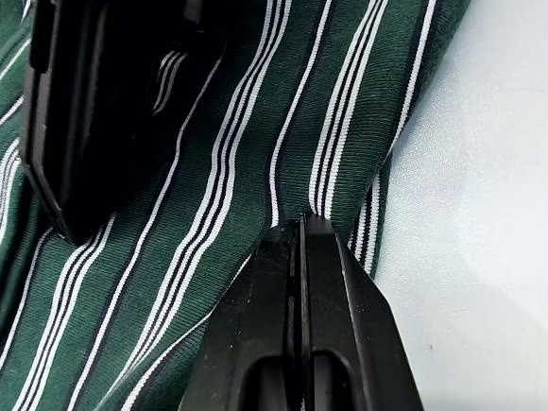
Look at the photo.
1. Report the depth value at the spot at x=541, y=197. Roughly is fine. Don't use digits.
nine centimetres
2. Please identify which of the spot at x=224, y=76 and the spot at x=409, y=71 is nearest the camera.
the spot at x=409, y=71
3. How much distance lies between the spot at x=358, y=95 and the spot at x=511, y=373, point to point? Roughly is fine. Don't use digits.
ten centimetres
